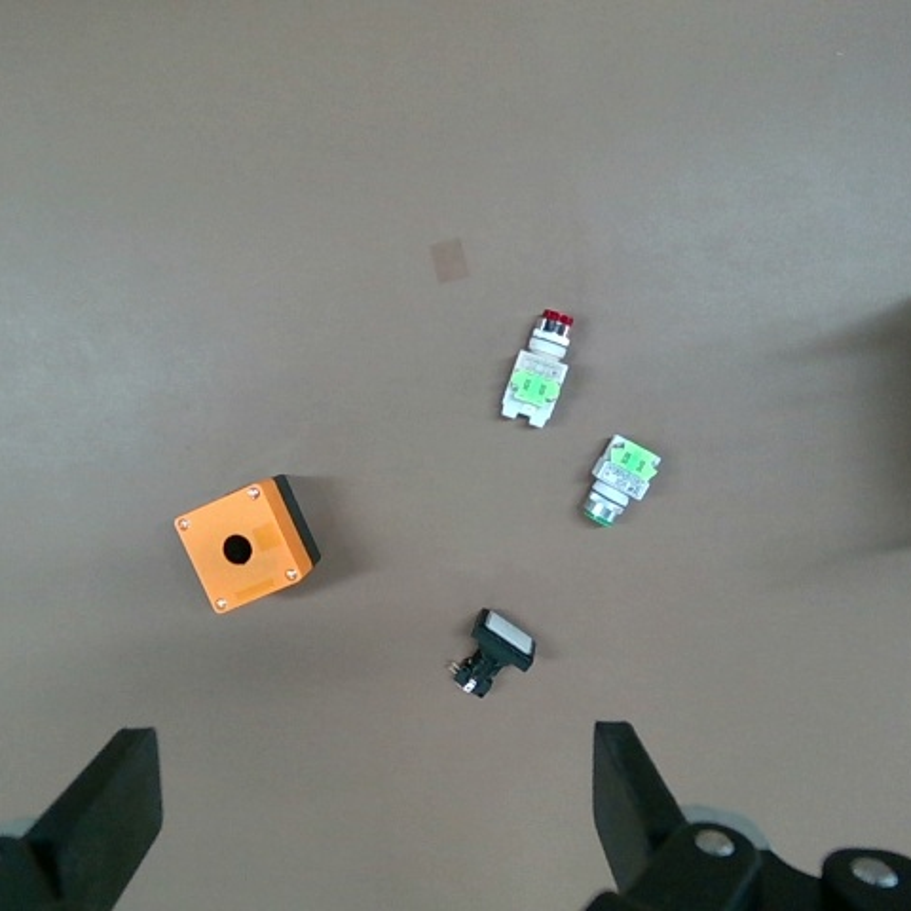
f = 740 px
- left or right for the orange box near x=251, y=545
- In the photo, the orange box is found to the left of the gripper.
- how much further does the gripper need to advance to be level with the orange box
Use cm.
- In the gripper's forward direction, the gap from the tips to the orange box measures 36.5 centimeters.
